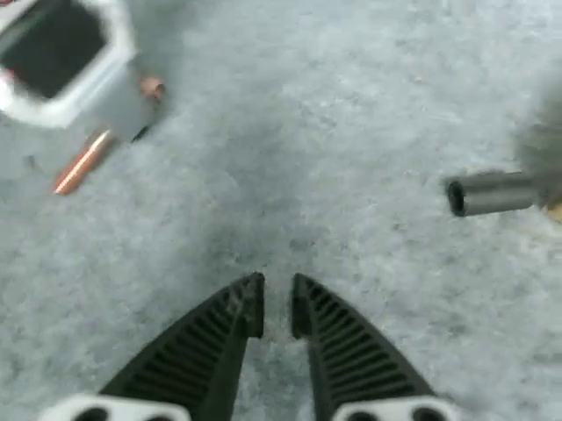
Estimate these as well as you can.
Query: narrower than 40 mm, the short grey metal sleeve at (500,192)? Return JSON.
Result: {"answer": true}
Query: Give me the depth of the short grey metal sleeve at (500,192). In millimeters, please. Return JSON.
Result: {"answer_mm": 181}
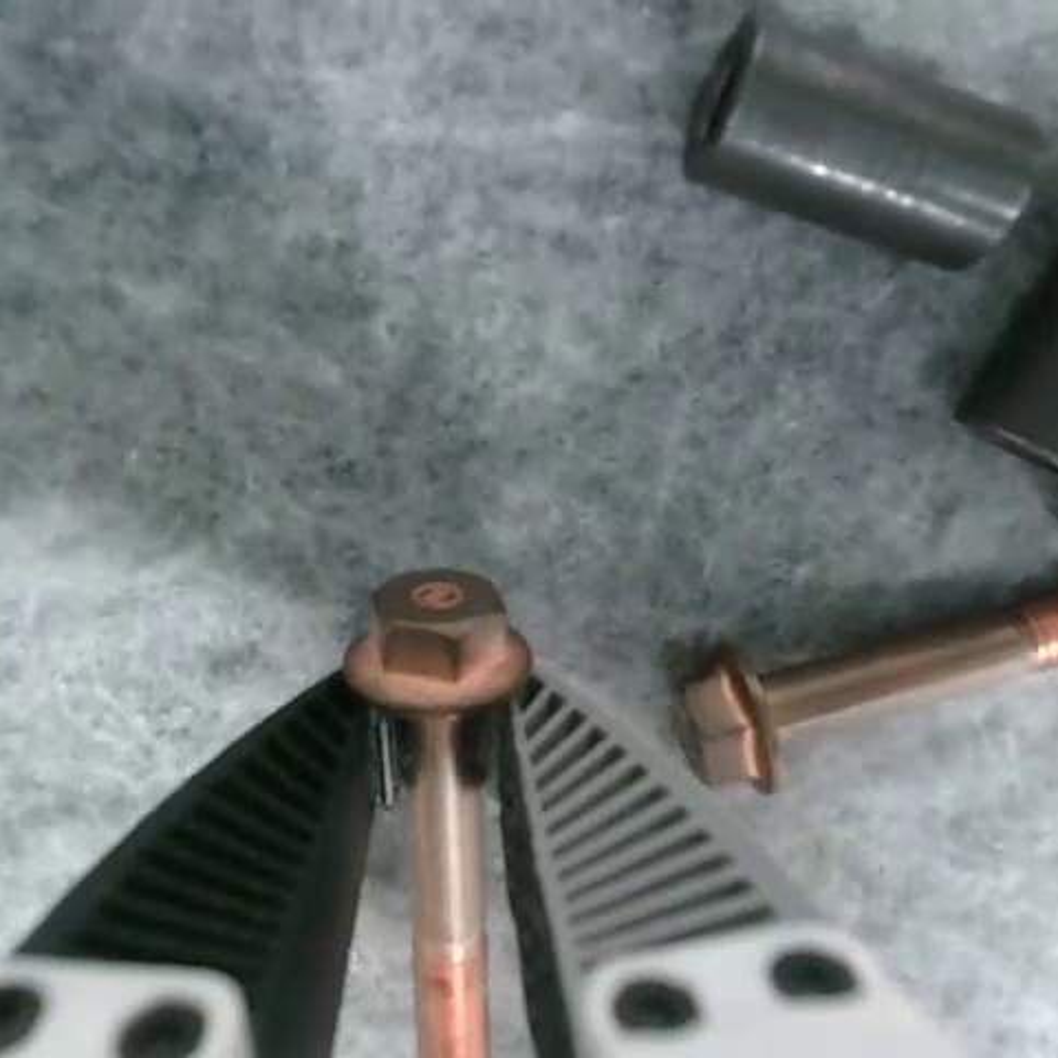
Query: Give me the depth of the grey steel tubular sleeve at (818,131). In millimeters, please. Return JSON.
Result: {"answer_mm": 105}
